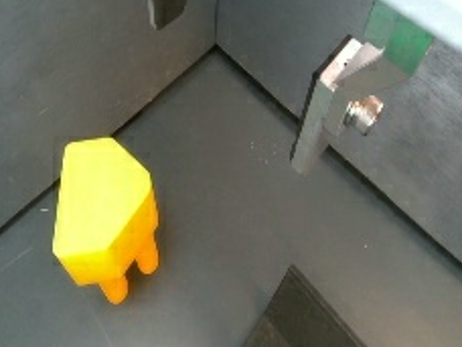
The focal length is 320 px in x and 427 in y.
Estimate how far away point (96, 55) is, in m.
0.331
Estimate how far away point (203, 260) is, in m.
0.288
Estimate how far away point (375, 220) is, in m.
0.307
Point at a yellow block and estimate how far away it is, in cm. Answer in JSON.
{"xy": [108, 210], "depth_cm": 20.0}
